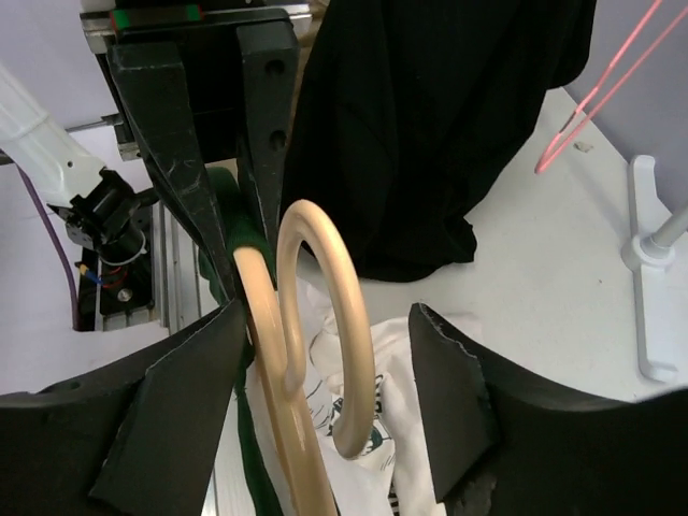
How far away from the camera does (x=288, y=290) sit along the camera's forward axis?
0.466 ft

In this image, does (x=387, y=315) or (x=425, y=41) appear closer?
(x=425, y=41)

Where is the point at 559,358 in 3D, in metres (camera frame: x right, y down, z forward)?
(0.264, 0.115, 0.513)

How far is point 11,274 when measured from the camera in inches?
23.62

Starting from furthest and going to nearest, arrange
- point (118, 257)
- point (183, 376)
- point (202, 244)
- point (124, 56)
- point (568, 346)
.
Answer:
point (118, 257)
point (568, 346)
point (202, 244)
point (124, 56)
point (183, 376)

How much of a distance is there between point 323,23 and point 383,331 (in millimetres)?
350

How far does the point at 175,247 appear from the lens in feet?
2.048

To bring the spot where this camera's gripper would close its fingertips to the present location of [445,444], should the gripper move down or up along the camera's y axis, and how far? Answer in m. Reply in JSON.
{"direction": "down", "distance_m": 0.028}

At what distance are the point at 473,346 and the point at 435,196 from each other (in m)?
0.428

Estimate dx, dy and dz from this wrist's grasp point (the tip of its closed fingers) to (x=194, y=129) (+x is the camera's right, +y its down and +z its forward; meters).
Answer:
(-0.051, -0.068, 0.011)

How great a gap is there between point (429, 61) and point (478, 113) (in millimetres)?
100

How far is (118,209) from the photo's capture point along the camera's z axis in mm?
509

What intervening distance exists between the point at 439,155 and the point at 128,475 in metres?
0.501

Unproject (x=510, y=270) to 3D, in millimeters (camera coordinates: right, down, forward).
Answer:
(230, 8, 582)

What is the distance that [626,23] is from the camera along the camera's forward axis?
647mm

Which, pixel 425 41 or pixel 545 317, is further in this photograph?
pixel 545 317

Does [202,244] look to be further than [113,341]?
No

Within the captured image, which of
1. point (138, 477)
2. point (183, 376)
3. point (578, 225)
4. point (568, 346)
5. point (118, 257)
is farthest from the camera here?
point (578, 225)

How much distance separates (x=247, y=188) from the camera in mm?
193

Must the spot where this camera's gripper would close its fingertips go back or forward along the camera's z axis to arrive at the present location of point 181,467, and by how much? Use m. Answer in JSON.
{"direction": "back", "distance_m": 0.055}

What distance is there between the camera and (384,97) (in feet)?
1.347

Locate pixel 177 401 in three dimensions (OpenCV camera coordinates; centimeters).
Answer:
(-3.6, 3.0, 9.2)

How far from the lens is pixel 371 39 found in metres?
0.374

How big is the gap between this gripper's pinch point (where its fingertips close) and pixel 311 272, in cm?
43.6

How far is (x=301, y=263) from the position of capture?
1.942 feet

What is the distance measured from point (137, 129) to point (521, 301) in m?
0.519

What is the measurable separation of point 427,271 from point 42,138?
0.462m
